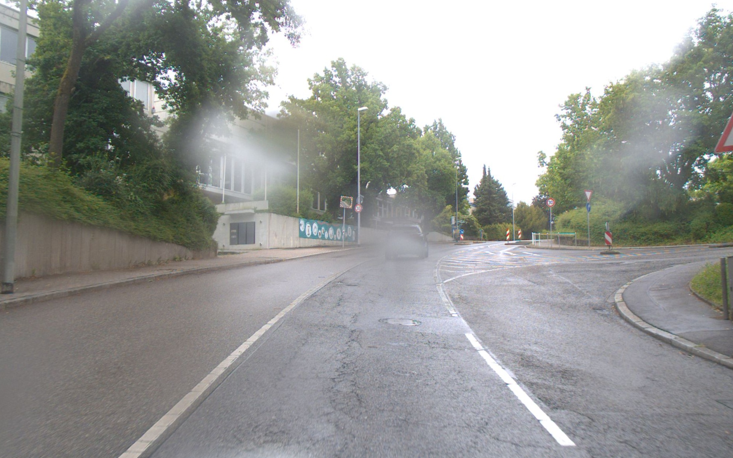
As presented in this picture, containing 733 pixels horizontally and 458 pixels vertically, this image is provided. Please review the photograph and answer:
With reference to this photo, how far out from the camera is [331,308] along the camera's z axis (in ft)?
40.9

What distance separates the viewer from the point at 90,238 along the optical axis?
18.2 meters

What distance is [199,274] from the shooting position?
20.3 meters

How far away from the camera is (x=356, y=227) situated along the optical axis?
59.6 meters

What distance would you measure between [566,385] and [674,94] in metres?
39.1

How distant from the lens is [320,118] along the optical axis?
53.2 metres

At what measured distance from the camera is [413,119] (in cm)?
5606

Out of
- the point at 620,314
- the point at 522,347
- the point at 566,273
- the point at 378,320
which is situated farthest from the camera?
the point at 566,273

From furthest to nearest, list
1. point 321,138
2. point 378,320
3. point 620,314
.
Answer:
point 321,138 → point 620,314 → point 378,320

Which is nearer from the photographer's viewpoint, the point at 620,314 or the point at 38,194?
the point at 620,314

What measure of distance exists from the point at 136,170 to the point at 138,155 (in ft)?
7.59

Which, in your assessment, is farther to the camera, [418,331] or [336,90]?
[336,90]

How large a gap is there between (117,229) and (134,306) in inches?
331

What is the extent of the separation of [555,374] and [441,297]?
758cm

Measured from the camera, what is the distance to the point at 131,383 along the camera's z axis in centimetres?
626

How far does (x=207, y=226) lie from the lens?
30.4m

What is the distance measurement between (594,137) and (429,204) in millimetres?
28720

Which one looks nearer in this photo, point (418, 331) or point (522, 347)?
point (522, 347)

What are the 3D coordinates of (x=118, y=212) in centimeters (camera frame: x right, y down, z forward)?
(-776, -48, 2007)

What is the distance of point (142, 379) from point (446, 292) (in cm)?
999

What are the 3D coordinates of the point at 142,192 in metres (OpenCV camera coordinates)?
(-7.87, -1.23, 22.58)

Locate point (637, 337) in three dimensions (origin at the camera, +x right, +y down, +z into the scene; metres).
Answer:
(4.27, 1.63, 10.04)

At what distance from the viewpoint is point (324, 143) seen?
171ft
